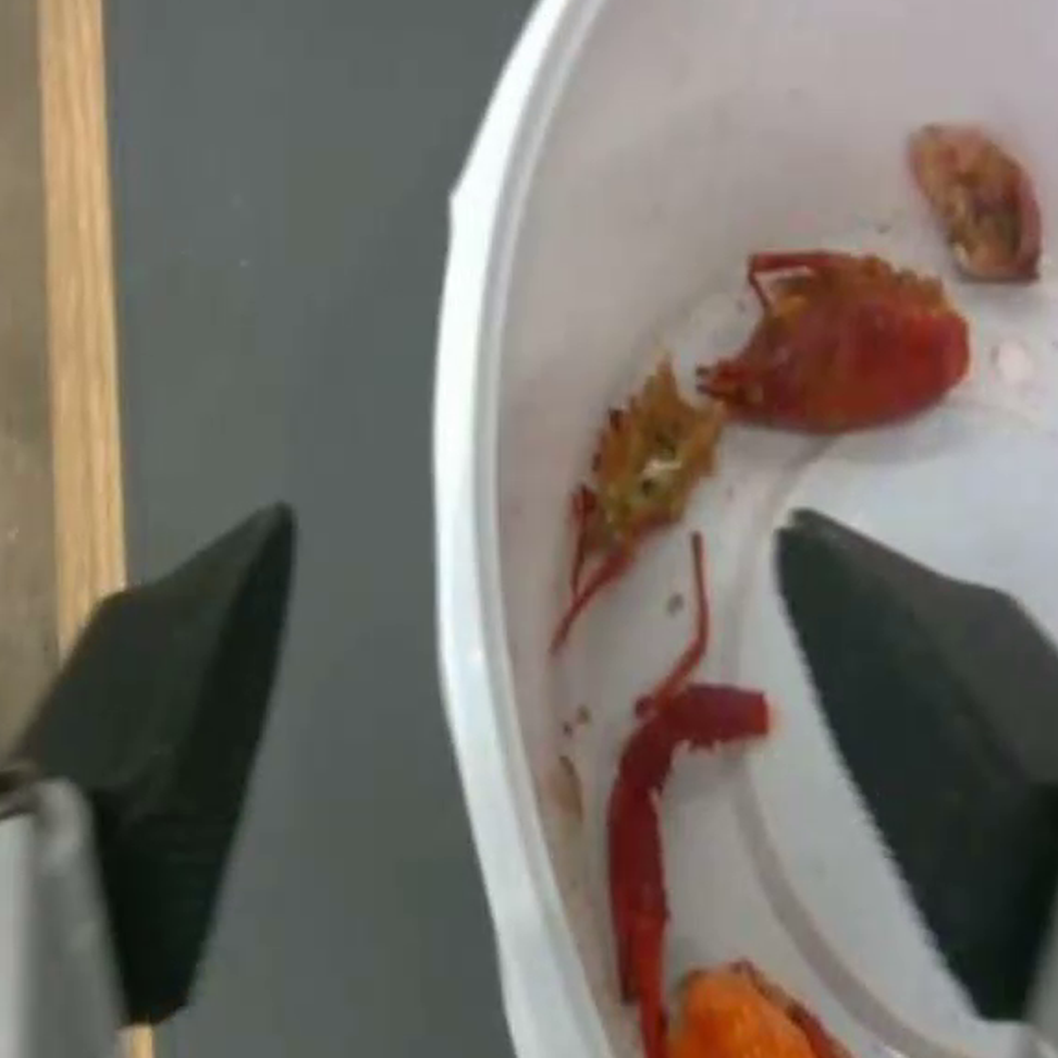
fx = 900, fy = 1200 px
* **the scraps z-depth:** 20 cm
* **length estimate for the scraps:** 5 cm
